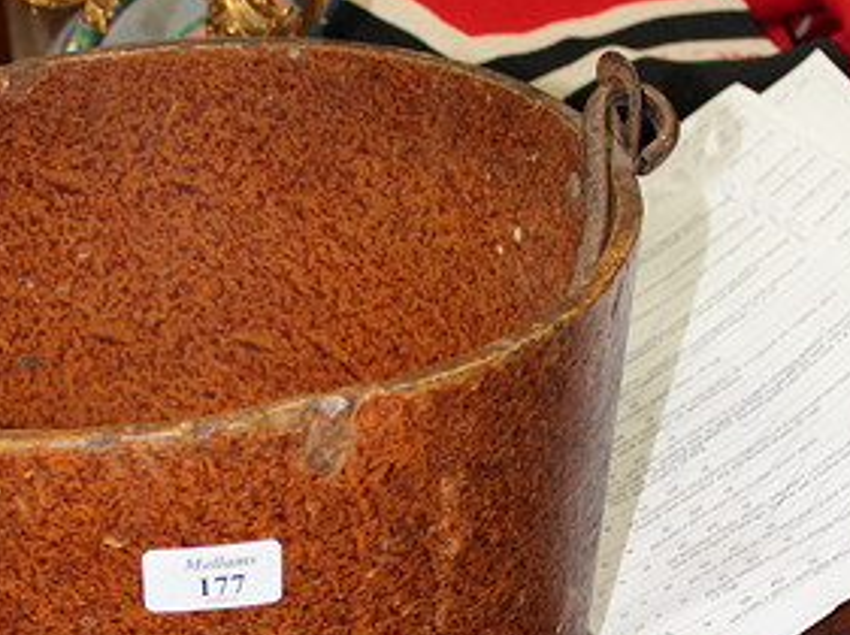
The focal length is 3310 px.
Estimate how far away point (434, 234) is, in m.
1.13
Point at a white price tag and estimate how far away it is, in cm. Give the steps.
Position in the image: (213, 576)
Opposite edges: (143, 582), (279, 569)
Apparent size = sqrt((279 - 143)^2 + (582 - 569)^2) = 137 px
True size ≈ 3.7 cm
Depth = focal length * true size / apparent size = 3310 * 3.7 / 137 = 89.4 cm
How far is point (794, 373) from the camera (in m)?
1.21
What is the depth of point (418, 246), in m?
1.14
